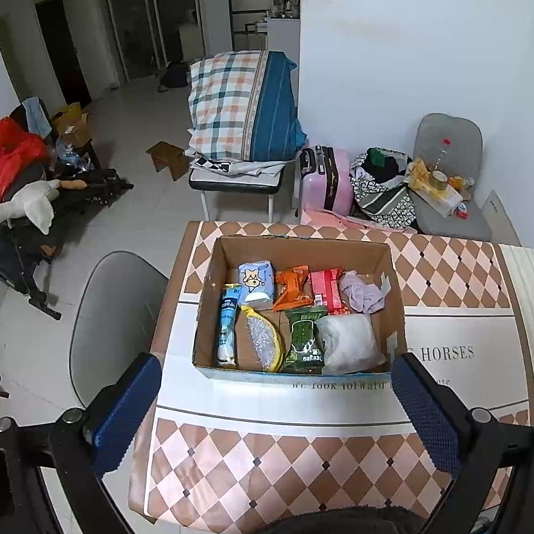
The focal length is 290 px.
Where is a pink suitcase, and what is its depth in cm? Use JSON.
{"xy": [325, 179], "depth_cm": 109.2}
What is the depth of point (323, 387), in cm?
46.6
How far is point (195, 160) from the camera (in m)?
1.231
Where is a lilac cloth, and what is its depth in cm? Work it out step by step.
Location: (359, 294)
Edges: (351, 308), (367, 283)
Size in pixels = √((367 − 351)² + (308 − 283)²) = 30 px
Real size ≈ 5.3 cm
Depth = focal length × real size / size in pixels = 290 × 5.3 / 30 = 51.2 cm
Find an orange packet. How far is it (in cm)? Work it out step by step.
Location: (294, 286)
Edges: (288, 268), (293, 308)
Size in pixels = √((293 − 288)² + (308 − 268)²) = 40 px
Real size ≈ 7.4 cm
Depth = focal length × real size / size in pixels = 290 × 7.4 / 40 = 53.6 cm
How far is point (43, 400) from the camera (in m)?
1.003
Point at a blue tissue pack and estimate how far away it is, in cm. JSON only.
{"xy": [257, 278], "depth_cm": 54.4}
